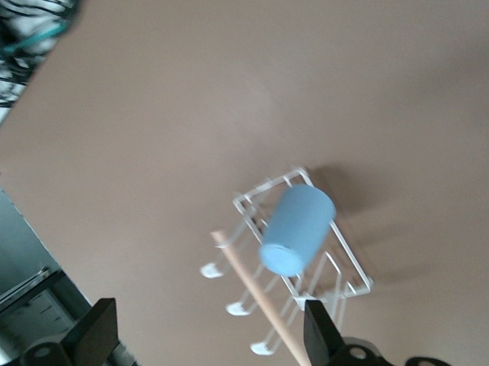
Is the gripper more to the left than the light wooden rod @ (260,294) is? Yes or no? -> yes
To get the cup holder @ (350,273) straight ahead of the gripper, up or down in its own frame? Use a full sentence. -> To aim directly at the cup holder @ (350,273), the end effector must shift, in its own frame, down.
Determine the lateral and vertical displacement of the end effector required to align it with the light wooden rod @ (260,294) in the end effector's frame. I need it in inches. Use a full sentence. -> In the tool frame, pointing the fingers straight at the light wooden rod @ (260,294) calls for a shift of 1.8 in right and 2.9 in down.
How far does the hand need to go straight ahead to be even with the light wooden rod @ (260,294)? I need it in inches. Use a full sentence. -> Along the tool axis, the light wooden rod @ (260,294) sits beyond the tool tip by 8.4 in.
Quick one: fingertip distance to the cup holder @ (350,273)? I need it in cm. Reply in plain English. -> Straight-line range from the fingertips to the cup holder @ (350,273): 41.4 cm.
